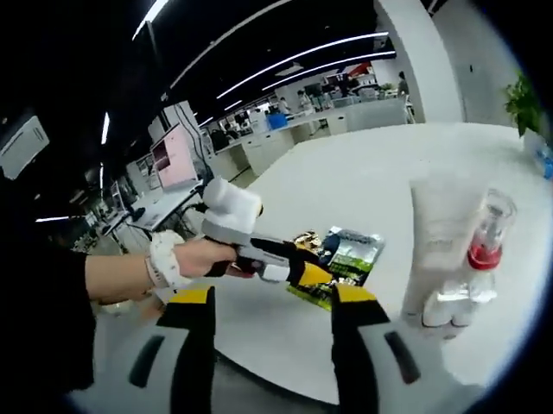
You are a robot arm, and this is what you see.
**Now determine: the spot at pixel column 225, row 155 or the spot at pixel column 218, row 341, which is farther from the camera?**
the spot at pixel column 225, row 155

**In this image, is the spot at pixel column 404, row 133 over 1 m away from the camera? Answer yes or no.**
no

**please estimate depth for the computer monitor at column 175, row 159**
0.617 m

